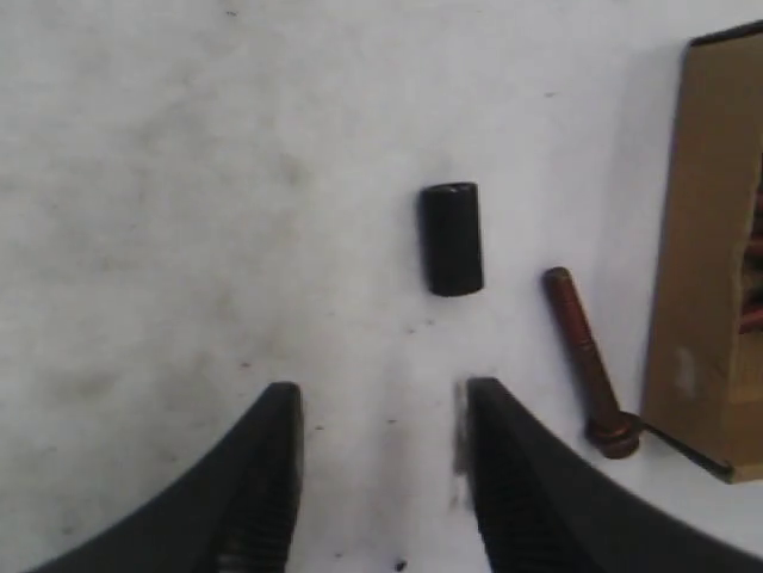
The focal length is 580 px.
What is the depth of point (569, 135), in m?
0.199
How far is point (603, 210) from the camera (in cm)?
20.9
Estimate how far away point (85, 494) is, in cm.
16.0
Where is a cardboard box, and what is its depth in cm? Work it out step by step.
Position in the image: (703, 264)
Opposite edges: (701, 37), (701, 463)
Apparent size = 463 - 37 = 426 px
Actual size ≈ 14.6 cm
Distance from the camera = focal length × actual size / apparent size = 580 × 14.6 / 426 = 19.9 cm
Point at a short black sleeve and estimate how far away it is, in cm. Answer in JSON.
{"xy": [452, 236], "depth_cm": 17.5}
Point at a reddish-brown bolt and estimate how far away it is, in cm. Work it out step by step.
Position in the image: (584, 351)
Opposite edges: (542, 277), (626, 456)
Apparent size = √((626 - 542)² + (456 - 277)²) = 198 px
Actual size ≈ 7.1 cm
Distance from the camera = focal length × actual size / apparent size = 580 × 7.1 / 198 = 20.8 cm
